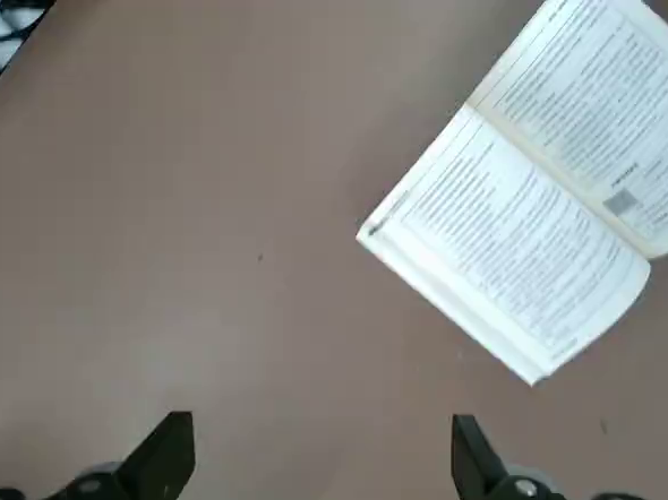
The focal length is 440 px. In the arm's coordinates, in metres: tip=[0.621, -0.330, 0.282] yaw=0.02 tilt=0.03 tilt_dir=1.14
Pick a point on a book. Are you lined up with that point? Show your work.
Book: pixel (538, 216)
Where the gripper would land: (341, 299)
Gap right in the picture ≈ 0.182 m
Gap up in the picture ≈ 0.080 m
Picture right, in the arm's axes = (cos(yaw), sin(yaw)) = (cos(0.02), sin(0.02)) = (1.000, 0.020)
Picture up, in the arm's axes = (-sin(yaw), cos(yaw)) = (-0.020, 1.000)
Move = gap right · picture right + gap up · picture up = 0.182 · (1.000, 0.020) + 0.080 · (-0.020, 1.000) = (0.180, 0.084) m
Target = tip + move = (0.621, -0.330) + (0.180, 0.084) = (0.801, -0.246) m
Length of the move = √(0.180² + 0.084²) = 0.199 m
Lined up (within 0.02 m)? 0.199 ≥ 0.02, so no
